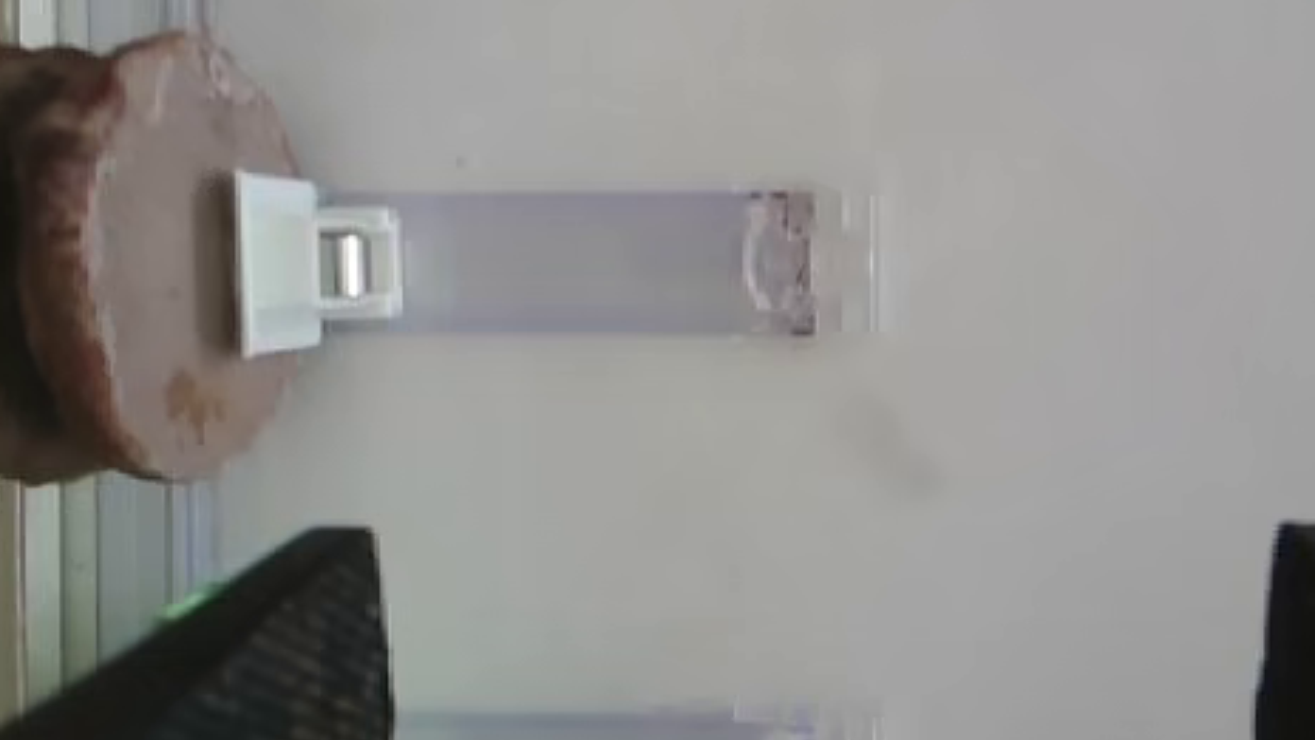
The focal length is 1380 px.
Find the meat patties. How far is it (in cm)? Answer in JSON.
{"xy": [111, 265], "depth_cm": 25.4}
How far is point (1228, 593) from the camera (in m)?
0.329
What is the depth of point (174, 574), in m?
0.347
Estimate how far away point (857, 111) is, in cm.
33.0
